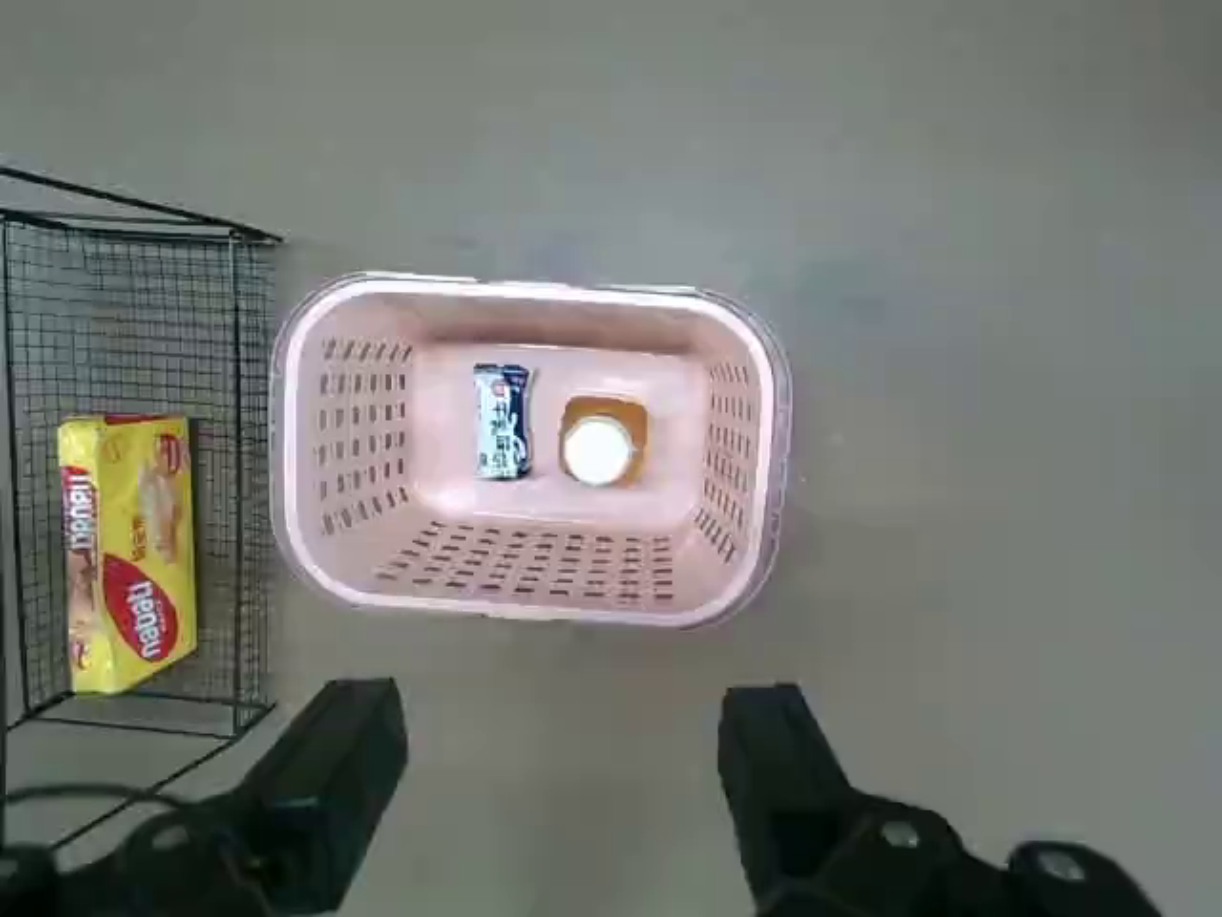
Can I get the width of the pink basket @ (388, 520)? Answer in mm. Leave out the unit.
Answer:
197
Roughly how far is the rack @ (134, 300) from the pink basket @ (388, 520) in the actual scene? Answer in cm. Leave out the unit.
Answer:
29.0
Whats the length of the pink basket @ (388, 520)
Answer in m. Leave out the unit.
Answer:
0.295
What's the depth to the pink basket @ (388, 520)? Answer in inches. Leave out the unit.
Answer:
21.3
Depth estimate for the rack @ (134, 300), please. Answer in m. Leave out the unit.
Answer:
0.596
